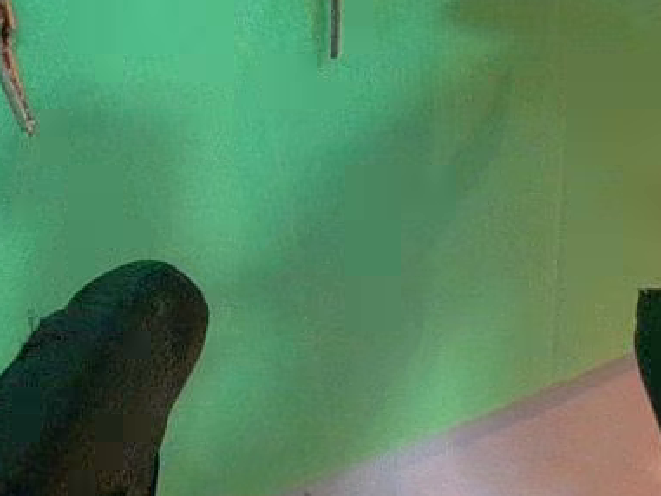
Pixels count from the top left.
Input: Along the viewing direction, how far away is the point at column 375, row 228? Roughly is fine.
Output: 285 mm
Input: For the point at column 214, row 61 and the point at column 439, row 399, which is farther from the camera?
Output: the point at column 439, row 399
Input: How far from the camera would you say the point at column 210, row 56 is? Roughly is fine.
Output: 221 mm
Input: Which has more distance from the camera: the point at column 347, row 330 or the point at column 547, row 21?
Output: the point at column 347, row 330
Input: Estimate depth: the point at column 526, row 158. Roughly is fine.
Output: 290 mm
